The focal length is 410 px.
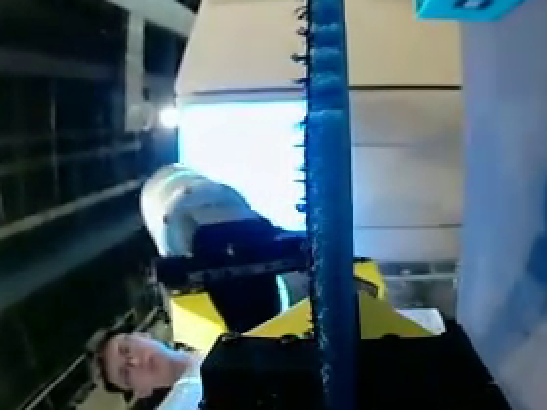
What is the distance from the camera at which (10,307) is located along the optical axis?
4.167 metres

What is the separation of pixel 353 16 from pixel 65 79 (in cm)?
405.7

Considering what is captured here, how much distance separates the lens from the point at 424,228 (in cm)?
206.7

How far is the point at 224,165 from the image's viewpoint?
1.962m

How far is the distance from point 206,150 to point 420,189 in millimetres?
1077

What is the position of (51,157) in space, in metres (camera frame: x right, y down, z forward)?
(-2.785, -0.476, 4.615)

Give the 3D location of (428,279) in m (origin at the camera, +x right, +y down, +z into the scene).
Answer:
(0.808, 0.416, 2.075)

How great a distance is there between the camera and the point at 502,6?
1.609ft

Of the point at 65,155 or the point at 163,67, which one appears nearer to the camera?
the point at 65,155

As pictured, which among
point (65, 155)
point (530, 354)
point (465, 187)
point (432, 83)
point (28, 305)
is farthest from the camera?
point (65, 155)

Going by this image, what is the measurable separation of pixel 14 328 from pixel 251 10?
4544 millimetres

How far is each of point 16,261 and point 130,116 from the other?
2659mm

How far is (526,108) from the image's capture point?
49.6cm

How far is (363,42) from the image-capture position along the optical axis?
1.913 m

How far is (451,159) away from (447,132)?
0.145m

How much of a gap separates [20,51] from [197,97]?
338.6 centimetres

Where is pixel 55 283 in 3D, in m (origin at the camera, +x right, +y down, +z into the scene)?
(-2.849, 1.093, 4.806)

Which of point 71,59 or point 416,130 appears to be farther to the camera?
point 71,59

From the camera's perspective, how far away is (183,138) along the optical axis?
197.7 cm

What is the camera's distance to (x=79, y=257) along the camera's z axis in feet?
16.936

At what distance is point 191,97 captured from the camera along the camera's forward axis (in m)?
1.998

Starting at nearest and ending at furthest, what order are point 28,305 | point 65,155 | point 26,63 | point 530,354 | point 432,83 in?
point 530,354 → point 432,83 → point 26,63 → point 28,305 → point 65,155

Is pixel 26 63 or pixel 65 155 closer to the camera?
pixel 26 63
